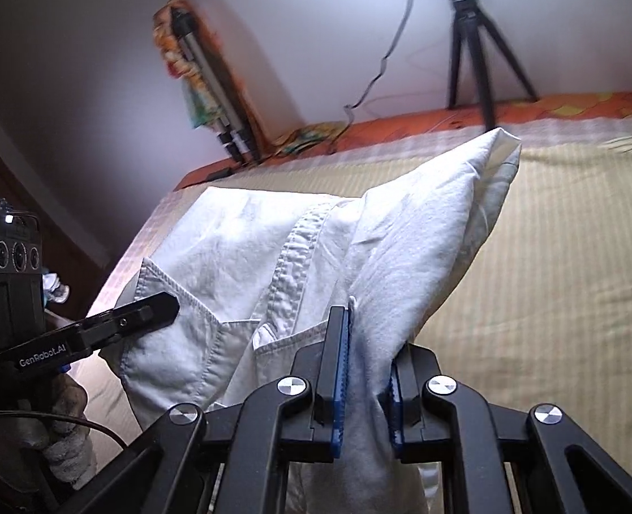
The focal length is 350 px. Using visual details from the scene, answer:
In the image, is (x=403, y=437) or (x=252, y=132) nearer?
(x=403, y=437)

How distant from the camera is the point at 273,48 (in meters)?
0.468

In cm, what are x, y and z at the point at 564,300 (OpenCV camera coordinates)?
(17.4, 3.5, 19.9)

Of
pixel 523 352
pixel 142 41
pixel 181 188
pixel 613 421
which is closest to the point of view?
pixel 613 421

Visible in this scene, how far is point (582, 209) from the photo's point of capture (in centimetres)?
22.9

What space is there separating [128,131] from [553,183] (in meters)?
0.921

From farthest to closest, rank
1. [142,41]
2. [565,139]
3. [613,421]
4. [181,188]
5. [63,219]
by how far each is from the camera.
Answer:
[63,219], [181,188], [142,41], [565,139], [613,421]

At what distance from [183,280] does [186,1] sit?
1.568 ft

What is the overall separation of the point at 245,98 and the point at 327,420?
55.4cm

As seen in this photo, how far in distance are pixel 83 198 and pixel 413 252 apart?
1.639 metres

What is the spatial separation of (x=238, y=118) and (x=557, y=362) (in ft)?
1.849

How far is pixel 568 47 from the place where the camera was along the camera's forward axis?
287 mm

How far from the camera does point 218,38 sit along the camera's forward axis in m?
0.467

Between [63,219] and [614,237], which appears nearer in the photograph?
[614,237]

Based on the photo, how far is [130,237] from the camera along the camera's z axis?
138.5cm

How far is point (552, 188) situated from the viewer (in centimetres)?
26.0

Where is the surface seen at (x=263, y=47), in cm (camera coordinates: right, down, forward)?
(-9.1, -32.5, 47.2)

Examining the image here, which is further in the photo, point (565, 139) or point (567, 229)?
point (565, 139)

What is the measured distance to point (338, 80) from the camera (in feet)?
1.570

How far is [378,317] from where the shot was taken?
109 millimetres

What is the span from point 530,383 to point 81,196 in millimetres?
1681

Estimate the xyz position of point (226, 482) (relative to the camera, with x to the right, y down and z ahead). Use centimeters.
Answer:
(-1.8, 4.2, 5.3)

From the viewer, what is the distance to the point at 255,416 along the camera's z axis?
0.239ft
